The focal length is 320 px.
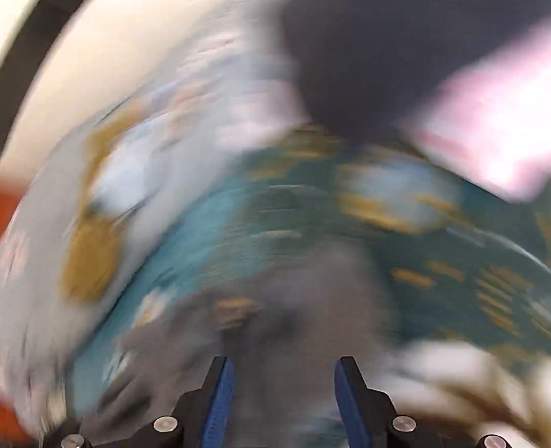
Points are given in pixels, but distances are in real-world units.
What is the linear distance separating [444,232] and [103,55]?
1.635 metres

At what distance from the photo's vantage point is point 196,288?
1.025ft

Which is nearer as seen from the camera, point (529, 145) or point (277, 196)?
point (529, 145)

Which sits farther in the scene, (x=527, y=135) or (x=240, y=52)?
(x=240, y=52)

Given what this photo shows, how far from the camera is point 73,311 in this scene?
478mm

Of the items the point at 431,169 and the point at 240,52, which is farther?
the point at 240,52

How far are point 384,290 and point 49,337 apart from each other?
0.651 m

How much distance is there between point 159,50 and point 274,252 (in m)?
1.487

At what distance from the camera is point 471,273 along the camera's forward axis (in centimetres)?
15.3

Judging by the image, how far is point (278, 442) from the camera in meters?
0.169

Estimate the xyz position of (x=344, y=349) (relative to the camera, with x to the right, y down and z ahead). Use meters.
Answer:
(0.043, 0.075, 0.178)

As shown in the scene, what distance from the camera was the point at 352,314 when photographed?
18.8cm

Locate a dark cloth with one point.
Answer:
(360, 55)

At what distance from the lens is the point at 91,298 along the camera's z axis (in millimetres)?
416

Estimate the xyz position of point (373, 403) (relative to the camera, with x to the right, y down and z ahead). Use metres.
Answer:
(0.028, 0.050, 0.075)

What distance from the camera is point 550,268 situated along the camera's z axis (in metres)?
0.121

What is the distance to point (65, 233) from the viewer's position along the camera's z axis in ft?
2.798

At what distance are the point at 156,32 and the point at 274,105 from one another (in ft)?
4.437
